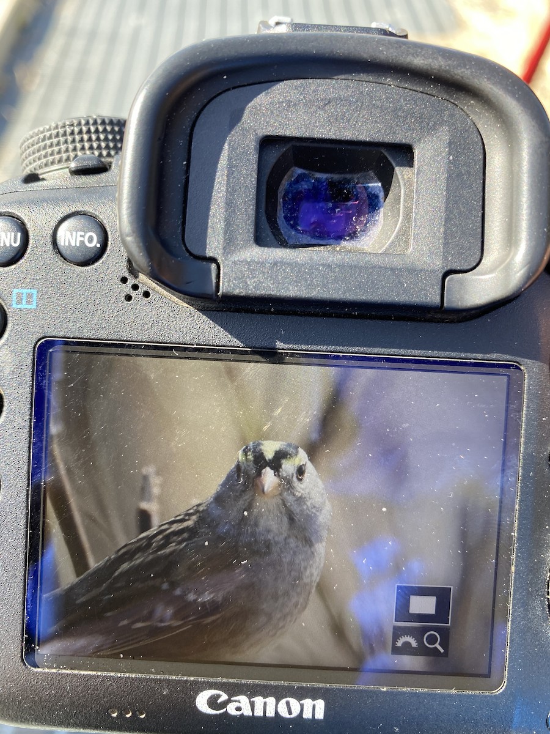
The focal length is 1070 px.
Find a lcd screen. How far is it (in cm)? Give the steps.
Position in the image: (271, 516)
Opposite edges: (33, 501), (509, 527)
Span in the image = sqrt((509 - 33)^2 + (527 - 501)^2) = 477 px
True span ≈ 6.8 cm
Depth = focal length * true span / span in the image = 1070 * 6.8 / 477 = 15.3 cm
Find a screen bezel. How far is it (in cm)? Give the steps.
Position in the image: (277, 669)
Opposite edges: (32, 489), (508, 544)
Span in the image = sqrt((508 - 32)^2 + (544 - 489)^2) = 479 px
True span ≈ 6.8 cm
Depth = focal length * true span / span in the image = 1070 * 6.8 / 479 = 15.2 cm
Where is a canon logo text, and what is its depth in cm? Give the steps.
Position in the image: (258, 706)
Opposite edges: (195, 701), (324, 711)
Span in the image = sqrt((324 - 195)^2 + (711 - 701)^2) = 129 px
True span ≈ 1.9 cm
Depth = focal length * true span / span in the image = 1070 * 1.9 / 129 = 15.8 cm
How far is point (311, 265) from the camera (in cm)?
14.4
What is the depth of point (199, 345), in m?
0.151
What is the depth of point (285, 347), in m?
0.151
